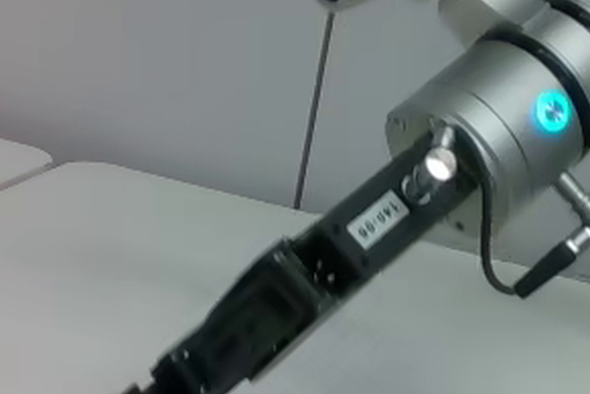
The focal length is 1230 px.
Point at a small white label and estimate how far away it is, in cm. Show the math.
Pixel: (388, 212)
Opposite edges: (355, 240), (400, 199)
Span in pixels = √((400 - 355)² + (240 - 199)²) = 61 px
Actual span ≈ 2.2 cm
Distance = focal length × actual span / span in pixels = 1230 × 2.2 / 61 = 44.4 cm
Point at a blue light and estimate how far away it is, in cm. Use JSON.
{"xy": [554, 104], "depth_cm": 45.1}
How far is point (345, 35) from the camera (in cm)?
86.2
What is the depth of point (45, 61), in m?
0.907
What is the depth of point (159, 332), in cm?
62.4
